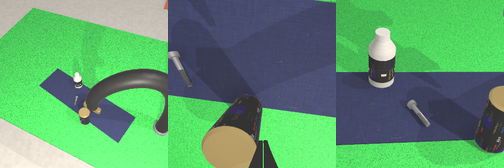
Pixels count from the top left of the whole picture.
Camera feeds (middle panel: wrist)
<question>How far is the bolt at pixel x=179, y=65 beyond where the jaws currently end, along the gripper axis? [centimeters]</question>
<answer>About 11.8 centimeters.</answer>
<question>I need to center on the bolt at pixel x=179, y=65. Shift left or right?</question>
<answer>Left.</answer>
